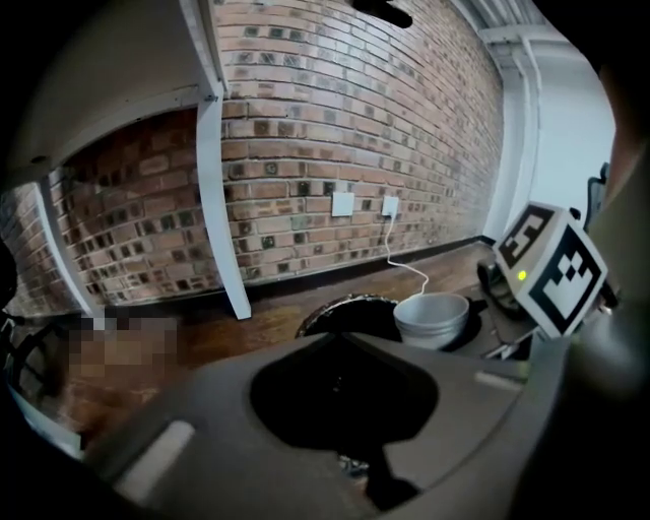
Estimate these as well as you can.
Estimate depth: point (457, 262). Measure in m. Leave out the unit.
Answer: 1.010
Tell me the distance between the camera and the bin at (339, 309). Measure in m. Leave out the unit.
Answer: 0.239
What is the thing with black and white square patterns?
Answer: A fiducial marker block
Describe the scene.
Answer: A wide-angle view from a gripper looks across a wooden floor towards a brick wall, with the dark gripper filling the foreground. A pale bucket-like container sits beside a dark round one, and a block with black and white markers is on the right. White table legs stand on the left, and a white cable hangs from the wall.
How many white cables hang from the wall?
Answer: There is one white cable.
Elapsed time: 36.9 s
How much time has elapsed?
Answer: 36.9 s
Estimate the distance from the camera to point (360, 206). Measure in m. Leave out the unit.
Answer: 0.585
